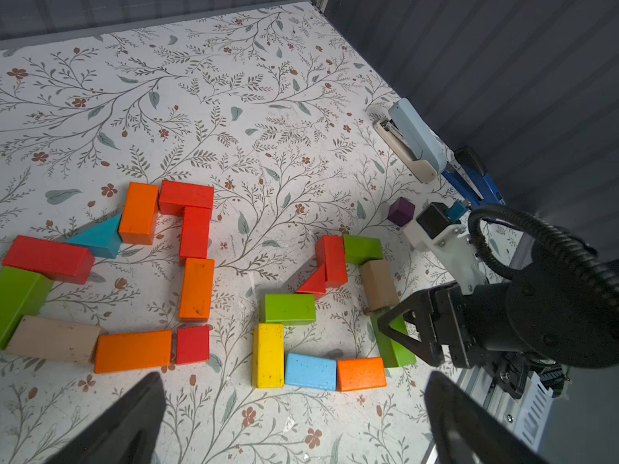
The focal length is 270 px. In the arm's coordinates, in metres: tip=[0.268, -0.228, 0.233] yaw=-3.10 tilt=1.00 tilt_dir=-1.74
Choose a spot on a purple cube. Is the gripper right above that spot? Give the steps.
Purple cube: pixel (400, 211)
Spot straight below the gripper: (227, 387)
Gap right in the image ≈ 0.242 m
Gap up in the image ≈ 0.230 m
Image right, in the arm's axes = (cos(yaw), sin(yaw)) = (cos(-3.10), sin(-3.10)) = (-0.999, -0.042)
Image up, in the arm's axes = (-sin(yaw), cos(yaw)) = (0.042, -0.999)
Move = gap right * image right + gap up * image up = 0.242 * (-0.999, -0.042) + 0.230 * (0.042, -0.999) = (-0.232, -0.240) m
Goal = tip + move = (0.268, -0.228) + (-0.232, -0.240) = (0.036, -0.468) m
Length of the move = sqrt((-0.232)^2 + (-0.240)^2) = 0.334 m
Lined up (within 0.02 m)? 0.334 >= 0.02, so no
